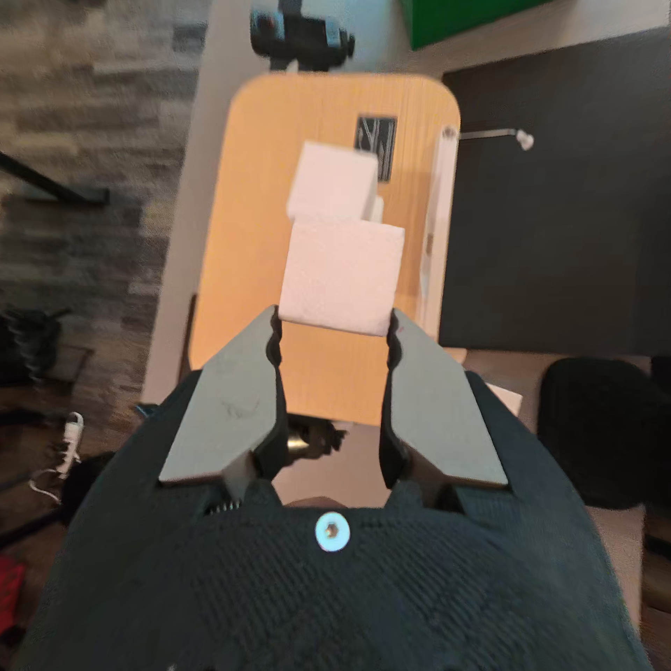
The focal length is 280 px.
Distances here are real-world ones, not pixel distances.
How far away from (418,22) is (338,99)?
305mm

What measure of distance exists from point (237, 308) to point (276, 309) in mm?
171

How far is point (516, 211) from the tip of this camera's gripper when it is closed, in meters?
0.403

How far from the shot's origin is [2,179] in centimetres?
169.2

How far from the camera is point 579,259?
0.386m

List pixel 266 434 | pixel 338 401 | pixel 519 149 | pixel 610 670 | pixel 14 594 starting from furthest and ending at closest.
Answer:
pixel 14 594, pixel 519 149, pixel 338 401, pixel 266 434, pixel 610 670

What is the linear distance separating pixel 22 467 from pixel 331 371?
2.147 m

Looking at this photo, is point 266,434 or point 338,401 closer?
point 266,434

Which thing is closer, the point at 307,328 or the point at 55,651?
the point at 55,651

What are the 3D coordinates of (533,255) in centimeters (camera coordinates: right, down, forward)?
(28.0, -11.3, 39.8)

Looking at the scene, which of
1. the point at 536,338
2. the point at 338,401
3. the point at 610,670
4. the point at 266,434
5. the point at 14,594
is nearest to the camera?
the point at 610,670

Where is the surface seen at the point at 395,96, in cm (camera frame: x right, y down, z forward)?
(6.0, -23.9, 28.1)

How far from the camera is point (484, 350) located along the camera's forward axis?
0.410 meters

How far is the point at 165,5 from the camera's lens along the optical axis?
1589 millimetres

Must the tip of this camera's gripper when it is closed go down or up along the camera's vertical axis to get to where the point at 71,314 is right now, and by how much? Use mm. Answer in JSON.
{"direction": "up", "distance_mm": 97}

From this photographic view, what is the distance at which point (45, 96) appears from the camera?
1.687 metres

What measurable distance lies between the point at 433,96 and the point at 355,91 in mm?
77

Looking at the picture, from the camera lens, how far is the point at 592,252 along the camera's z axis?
1.255ft

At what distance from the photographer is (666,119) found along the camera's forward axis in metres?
0.370

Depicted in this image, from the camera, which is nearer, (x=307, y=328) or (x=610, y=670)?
(x=610, y=670)

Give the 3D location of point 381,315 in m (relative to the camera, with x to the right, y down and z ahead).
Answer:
(0.020, -0.009, 0.124)

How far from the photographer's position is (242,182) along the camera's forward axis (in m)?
0.290

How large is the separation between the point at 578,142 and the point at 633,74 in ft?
0.346

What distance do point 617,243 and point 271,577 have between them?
535 millimetres

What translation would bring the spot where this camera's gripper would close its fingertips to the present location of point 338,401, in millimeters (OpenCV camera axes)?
(3, 76, 110)

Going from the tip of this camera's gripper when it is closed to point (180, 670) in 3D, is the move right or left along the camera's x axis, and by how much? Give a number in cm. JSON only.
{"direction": "left", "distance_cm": 2.0}

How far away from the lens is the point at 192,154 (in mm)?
533
